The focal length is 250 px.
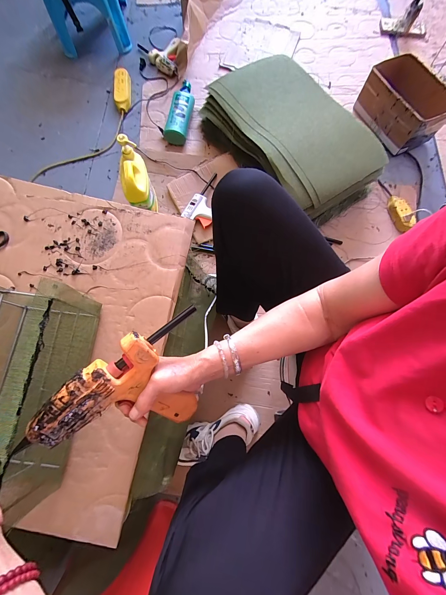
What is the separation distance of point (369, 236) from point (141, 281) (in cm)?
80.2

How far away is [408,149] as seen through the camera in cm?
93.3

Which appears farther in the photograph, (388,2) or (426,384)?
(388,2)

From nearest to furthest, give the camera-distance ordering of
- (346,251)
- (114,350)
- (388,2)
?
(114,350)
(346,251)
(388,2)

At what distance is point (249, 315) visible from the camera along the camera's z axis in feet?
2.130

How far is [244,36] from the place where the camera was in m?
1.045

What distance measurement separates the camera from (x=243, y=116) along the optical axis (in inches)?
31.74

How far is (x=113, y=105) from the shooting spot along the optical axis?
3.191 feet

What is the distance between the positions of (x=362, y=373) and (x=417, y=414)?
0.187ft

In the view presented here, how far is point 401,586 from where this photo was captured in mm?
159

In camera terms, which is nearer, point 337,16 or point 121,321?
point 121,321

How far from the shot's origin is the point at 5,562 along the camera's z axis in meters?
0.199

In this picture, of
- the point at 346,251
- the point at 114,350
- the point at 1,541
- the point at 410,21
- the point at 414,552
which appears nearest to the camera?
the point at 414,552

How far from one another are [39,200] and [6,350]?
297mm

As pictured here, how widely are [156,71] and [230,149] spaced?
51.2 centimetres

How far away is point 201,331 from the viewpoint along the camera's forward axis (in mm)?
601

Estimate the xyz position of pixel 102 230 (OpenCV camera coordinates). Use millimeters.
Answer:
(-240, -132, 489)

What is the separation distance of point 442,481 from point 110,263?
51.6 cm

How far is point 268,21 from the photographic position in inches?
42.33

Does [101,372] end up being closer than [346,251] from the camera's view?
Yes

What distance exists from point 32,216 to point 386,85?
1.182 meters

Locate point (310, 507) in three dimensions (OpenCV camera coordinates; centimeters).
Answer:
(12.1, 28.9, 33.8)

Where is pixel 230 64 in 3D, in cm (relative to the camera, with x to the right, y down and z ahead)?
(3.3, -98.2, 104.1)
